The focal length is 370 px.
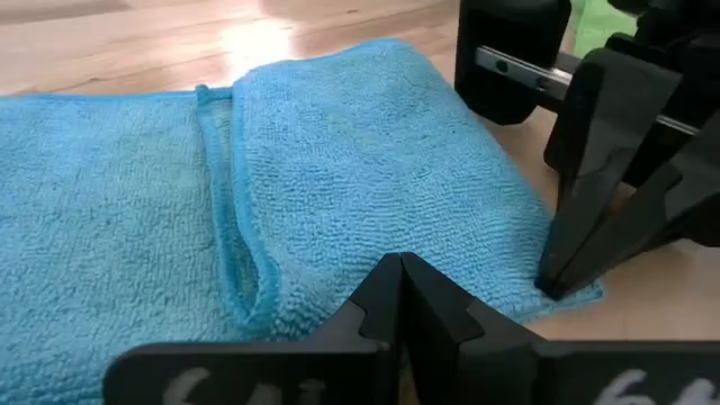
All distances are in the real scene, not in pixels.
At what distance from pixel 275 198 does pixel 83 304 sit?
0.060 m

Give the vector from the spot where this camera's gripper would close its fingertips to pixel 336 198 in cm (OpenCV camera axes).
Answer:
(-1.9, -2.2, 1.9)

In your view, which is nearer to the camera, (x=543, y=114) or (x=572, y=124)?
(x=572, y=124)

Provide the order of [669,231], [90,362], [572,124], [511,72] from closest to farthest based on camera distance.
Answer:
1. [90,362]
2. [669,231]
3. [572,124]
4. [511,72]

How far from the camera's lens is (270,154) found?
13.8cm

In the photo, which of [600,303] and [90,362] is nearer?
[90,362]

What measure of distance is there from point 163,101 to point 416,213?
12.8cm

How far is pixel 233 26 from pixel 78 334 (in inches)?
8.80

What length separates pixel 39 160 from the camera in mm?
132

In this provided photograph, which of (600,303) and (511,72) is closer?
(600,303)

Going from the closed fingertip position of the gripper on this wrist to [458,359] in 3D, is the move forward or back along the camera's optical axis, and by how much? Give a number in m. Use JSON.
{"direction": "back", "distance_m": 0.052}

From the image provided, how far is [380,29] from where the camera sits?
0.274m

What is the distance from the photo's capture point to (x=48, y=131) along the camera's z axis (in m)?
0.144

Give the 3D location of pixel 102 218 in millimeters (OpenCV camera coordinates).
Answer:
(-84, 4, 116)

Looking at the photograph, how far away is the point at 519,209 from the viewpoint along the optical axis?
0.132m

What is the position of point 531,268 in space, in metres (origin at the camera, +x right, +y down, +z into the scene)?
(0.054, 0.020, 0.117)

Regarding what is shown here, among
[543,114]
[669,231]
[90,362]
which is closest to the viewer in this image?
[90,362]

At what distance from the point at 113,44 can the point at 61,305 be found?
0.179 meters

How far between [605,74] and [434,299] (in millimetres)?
106

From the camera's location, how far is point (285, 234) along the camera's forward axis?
0.115 meters

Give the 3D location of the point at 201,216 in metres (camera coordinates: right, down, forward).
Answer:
(-0.053, 0.004, 0.119)

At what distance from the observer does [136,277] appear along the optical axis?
0.102 meters

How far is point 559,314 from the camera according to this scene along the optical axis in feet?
0.357

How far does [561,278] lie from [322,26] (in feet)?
0.776

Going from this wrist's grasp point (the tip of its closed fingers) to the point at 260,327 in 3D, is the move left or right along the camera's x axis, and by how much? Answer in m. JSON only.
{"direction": "left", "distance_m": 0.036}

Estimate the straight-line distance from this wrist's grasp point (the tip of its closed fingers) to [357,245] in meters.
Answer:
0.015

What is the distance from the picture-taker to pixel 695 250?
13.5 centimetres
